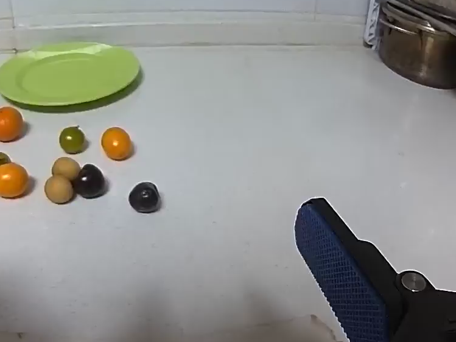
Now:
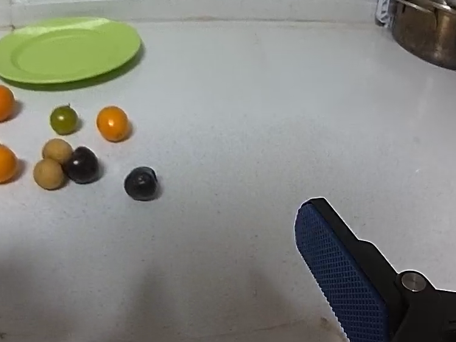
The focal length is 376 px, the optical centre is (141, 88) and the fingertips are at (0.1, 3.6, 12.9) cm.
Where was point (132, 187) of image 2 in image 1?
[136, 201]
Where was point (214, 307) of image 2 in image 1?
[210, 307]
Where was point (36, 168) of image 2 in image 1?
[46, 184]
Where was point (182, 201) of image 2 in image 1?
[181, 213]
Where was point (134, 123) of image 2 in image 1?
[136, 143]
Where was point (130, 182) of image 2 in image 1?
[134, 196]
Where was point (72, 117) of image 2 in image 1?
[80, 137]
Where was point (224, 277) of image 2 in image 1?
[220, 281]
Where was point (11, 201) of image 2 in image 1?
[23, 214]
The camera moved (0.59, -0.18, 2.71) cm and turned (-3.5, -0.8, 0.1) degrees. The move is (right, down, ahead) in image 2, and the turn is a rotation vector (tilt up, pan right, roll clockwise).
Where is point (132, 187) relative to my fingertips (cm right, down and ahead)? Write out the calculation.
In image 1: (136, 201)
Lens distortion: too large to triangulate
Depth by eye ≈ 28.6 cm
Right of the camera ≈ -0.7 cm
Down from the camera ≈ 7.7 cm
From the fingertips = (right, down, depth) - fingertips = (-0.7, 7.7, 28.6) - (0.1, 3.6, 12.9) = (-0.8, 4.1, 15.7) cm
Between the fingers? no
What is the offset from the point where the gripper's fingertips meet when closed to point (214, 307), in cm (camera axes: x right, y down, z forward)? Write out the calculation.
In image 1: (210, 307)
Lens distortion: noticeable, but triangulation still works here
Corrected for the turn = (210, 307) rotated by (3.5, 0.8, -0.1) degrees = (213, 278)
Shift in y = 278 - 307 = -29 px
Pixels from centre = 278 - 88 = 190 px
Depth = (focal length * move down - pixels from centre * move ahead) / shift = (376 * (-0.18) - 190 * 2.71) / (-29) = (-67.68 - 514.9) / (-29) = -582.58 / (-29) = 20.1 cm
Right of the camera ≈ 4.5 cm
Down from the camera ≈ 13.5 cm
From the fingertips = (right, down, depth) - fingertips = (4.5, 13.5, 20.1) - (0.1, 3.6, 12.9) = (4.4, 9.9, 7.2) cm
Between the fingers? no
